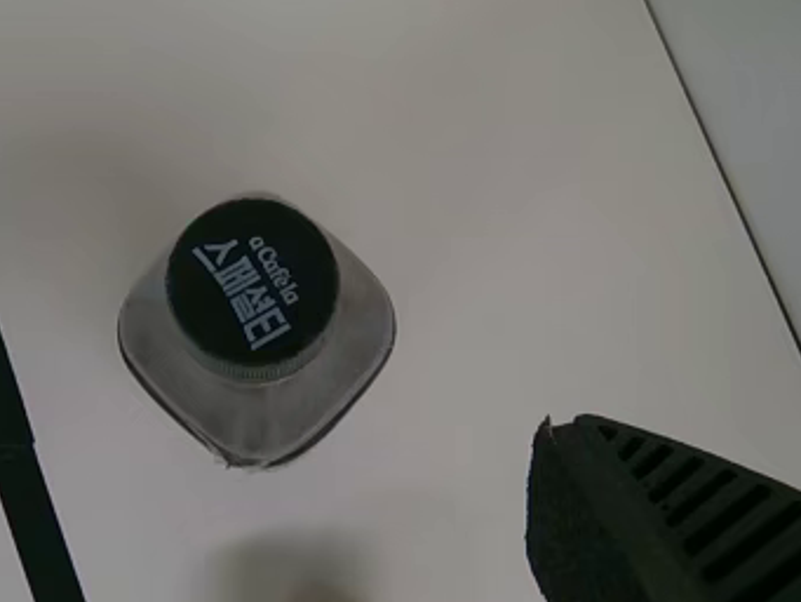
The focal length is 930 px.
Could a parallel gripper set to 9.3 centimetres close around the black cap @ 250,271? Answer in JSON.
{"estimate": true}
